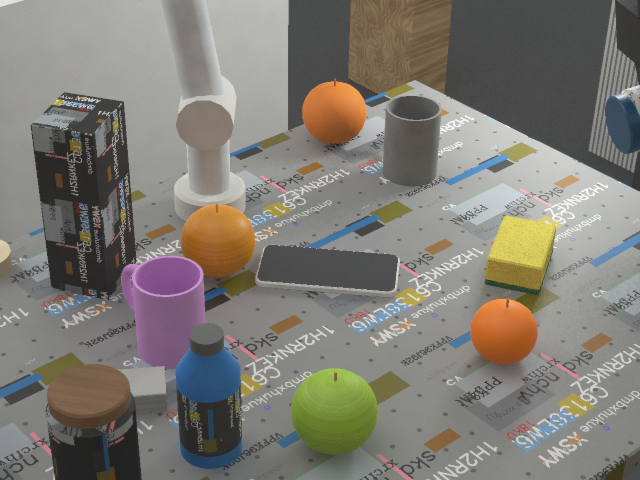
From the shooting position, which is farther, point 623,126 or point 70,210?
point 623,126

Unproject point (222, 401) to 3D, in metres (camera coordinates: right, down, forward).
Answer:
(-0.086, 0.142, 1.087)

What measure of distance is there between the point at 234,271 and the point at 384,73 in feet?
6.13

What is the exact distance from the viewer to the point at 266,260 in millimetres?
1391

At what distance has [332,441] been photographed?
1.11 meters

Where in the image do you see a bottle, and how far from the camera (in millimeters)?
(209, 400), 1082 millimeters

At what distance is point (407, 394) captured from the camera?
121.8cm

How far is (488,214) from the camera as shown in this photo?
58.85 inches

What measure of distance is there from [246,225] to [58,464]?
0.41 metres

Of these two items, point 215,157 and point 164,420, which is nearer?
point 164,420

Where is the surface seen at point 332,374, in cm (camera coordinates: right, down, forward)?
(1.1, 12.3, 112.8)

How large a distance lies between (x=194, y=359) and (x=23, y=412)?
0.707 ft

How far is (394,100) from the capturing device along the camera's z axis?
1.54 metres

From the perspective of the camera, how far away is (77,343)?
1275 mm

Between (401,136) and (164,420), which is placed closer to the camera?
(164,420)

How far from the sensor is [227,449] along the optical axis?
1121 mm

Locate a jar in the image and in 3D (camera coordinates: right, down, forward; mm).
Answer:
(93, 425), at (-180, 148, 984)

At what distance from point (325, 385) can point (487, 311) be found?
0.695ft

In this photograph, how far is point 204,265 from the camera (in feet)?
4.40
